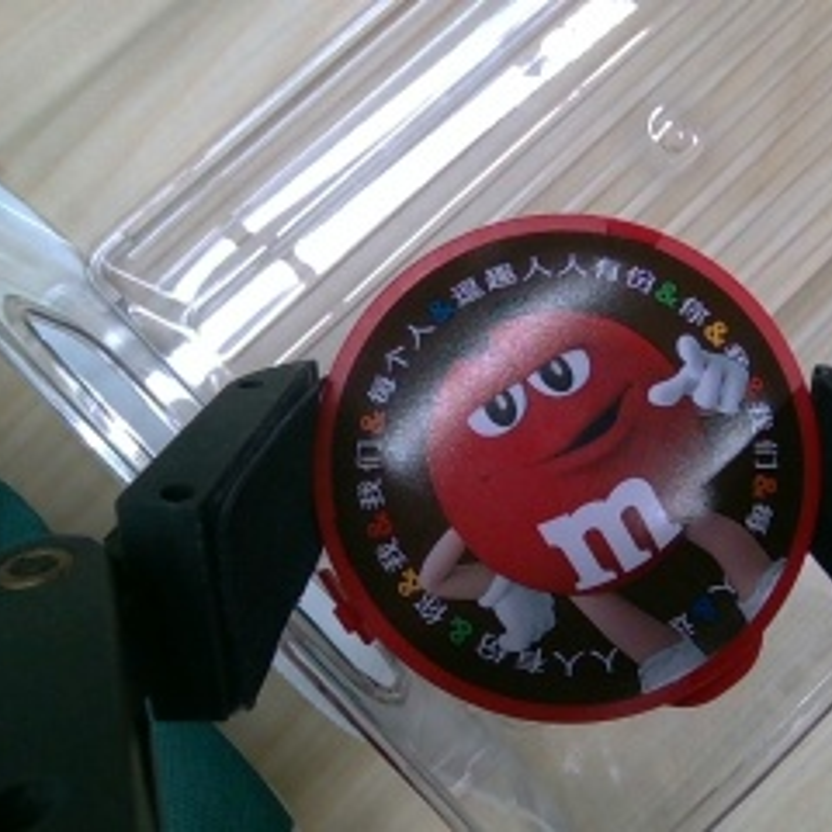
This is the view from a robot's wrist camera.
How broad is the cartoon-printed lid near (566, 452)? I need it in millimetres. Around 55 mm across.
